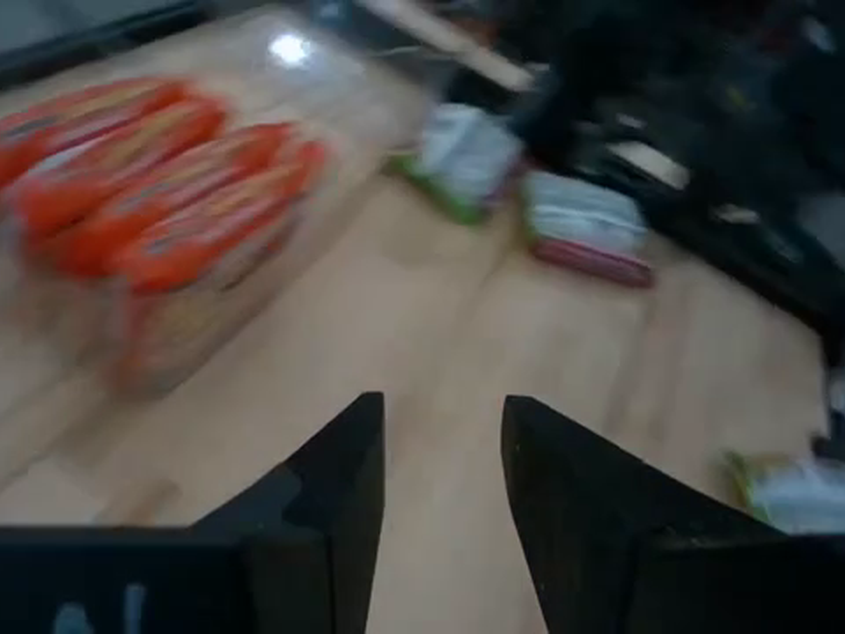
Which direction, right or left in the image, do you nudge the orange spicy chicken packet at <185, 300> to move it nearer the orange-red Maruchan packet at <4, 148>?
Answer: left
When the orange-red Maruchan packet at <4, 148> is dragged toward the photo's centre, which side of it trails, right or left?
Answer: left
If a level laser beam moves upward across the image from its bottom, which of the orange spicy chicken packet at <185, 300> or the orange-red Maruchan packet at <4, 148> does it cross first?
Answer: the orange spicy chicken packet
